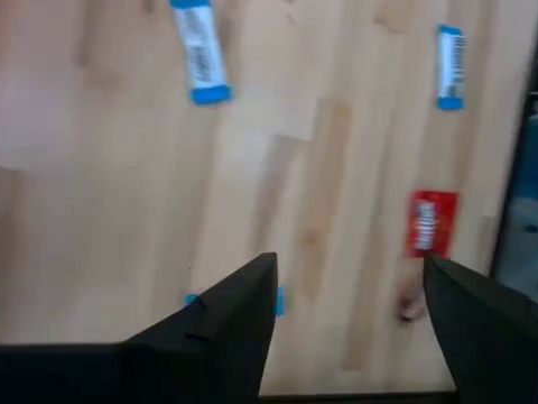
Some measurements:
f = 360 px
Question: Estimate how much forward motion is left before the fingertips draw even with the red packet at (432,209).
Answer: 0.313 m along the approach axis.

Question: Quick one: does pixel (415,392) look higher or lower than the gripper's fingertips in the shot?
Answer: In the shot, pixel (415,392) appears lower than the gripper's fingertips.

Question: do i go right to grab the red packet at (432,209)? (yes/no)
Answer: yes

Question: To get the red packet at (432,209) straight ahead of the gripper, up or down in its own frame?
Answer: You'd move down.

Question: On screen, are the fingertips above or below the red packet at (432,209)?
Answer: The fingertips appear below the red packet at (432,209) in the image.

